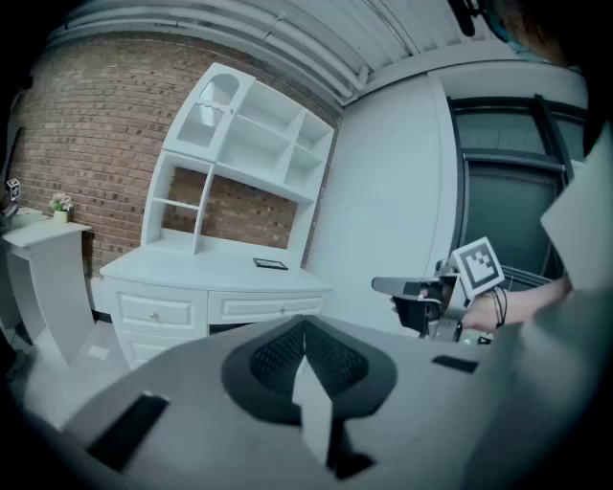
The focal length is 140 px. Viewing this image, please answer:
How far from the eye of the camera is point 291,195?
3.440ft

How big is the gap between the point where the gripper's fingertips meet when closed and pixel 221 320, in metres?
0.543

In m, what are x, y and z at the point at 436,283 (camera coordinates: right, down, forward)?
(0.185, 0.054, 0.158)

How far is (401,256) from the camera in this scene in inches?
32.16

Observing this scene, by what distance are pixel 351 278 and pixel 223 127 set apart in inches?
51.22

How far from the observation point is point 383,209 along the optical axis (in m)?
0.955

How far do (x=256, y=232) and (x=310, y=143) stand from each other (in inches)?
37.67

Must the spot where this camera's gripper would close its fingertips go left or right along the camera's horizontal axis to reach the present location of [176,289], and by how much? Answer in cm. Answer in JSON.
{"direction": "left", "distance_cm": 42.6}

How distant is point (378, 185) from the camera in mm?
1001

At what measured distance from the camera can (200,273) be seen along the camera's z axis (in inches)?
19.70

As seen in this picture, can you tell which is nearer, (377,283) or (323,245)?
(377,283)

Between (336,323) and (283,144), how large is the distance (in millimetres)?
1115

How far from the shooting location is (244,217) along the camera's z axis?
1.084 m

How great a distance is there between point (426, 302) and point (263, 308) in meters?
0.564

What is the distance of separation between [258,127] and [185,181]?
1.994 feet

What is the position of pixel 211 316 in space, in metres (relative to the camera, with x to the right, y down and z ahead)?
(-0.344, 0.263, 0.450)

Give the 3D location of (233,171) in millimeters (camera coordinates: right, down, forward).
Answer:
(-414, -429, 739)

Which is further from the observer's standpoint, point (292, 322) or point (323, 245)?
point (323, 245)

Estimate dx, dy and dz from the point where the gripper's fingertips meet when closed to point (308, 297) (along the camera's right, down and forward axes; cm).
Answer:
(1.4, 20.8, 59.3)

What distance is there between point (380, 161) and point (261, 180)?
0.940 meters

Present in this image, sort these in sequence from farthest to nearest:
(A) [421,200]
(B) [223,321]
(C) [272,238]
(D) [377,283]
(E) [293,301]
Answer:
(C) [272,238]
(A) [421,200]
(E) [293,301]
(B) [223,321]
(D) [377,283]

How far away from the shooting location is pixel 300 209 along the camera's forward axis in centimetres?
119.0

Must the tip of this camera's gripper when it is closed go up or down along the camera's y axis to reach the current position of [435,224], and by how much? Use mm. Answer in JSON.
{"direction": "up", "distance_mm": 176}

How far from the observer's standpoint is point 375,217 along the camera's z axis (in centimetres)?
99.5

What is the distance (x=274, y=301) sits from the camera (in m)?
0.594

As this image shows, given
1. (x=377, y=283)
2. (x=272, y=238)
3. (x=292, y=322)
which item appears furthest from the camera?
(x=272, y=238)
